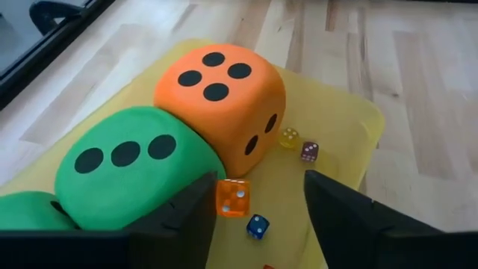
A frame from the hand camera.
Side offset from my fingertips to the yellow tray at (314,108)? Answer in centimeters. Round it. Answer in JSON. Count right as positive. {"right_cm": 5}
Report the distance the yellow tray lies ahead of the fingertips along the gripper's heading. Answer in centimeters. Round it. Answer in JSON. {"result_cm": 11}
